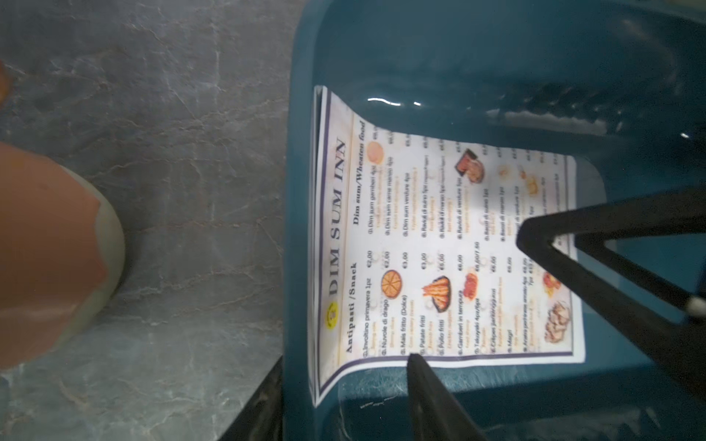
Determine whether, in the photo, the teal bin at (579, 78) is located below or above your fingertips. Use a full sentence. In the photo, the teal bin at (579, 78) is above the fingertips.
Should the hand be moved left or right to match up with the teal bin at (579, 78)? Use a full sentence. In the photo, the teal bin at (579, 78) is found to the right of the gripper.
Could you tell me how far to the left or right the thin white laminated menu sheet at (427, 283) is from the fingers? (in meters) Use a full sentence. In the left-right direction, the thin white laminated menu sheet at (427, 283) is displaced from the claw by 0.047 meters right.
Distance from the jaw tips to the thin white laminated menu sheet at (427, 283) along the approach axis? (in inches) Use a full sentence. In the gripper's forward direction, the gap from the tips to the thin white laminated menu sheet at (427, 283) measures 2.2 inches.
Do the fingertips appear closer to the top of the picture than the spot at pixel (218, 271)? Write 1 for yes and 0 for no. 0.
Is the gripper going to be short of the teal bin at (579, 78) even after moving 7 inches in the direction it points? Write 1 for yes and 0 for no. 0
